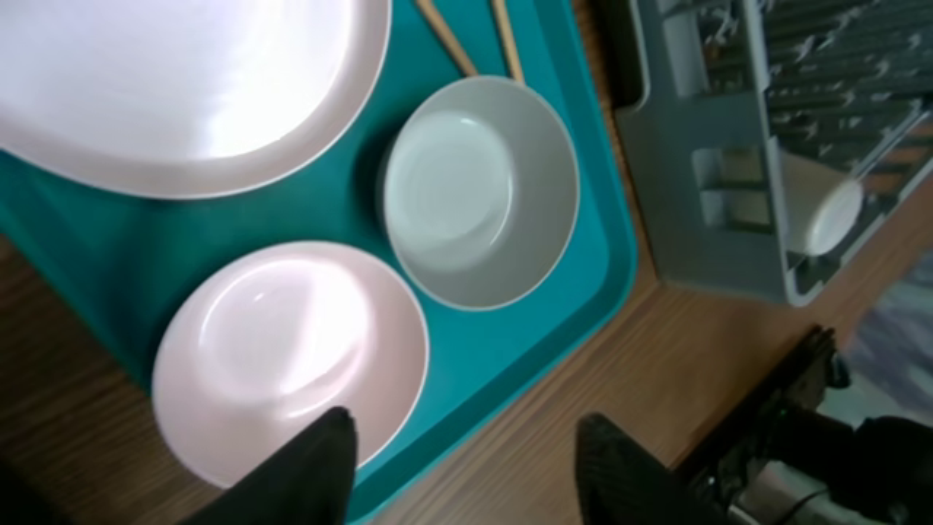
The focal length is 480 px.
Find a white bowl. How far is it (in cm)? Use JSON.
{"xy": [481, 187], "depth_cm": 29.0}
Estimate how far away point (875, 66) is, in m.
0.347
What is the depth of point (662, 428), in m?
0.445
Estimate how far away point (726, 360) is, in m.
0.479
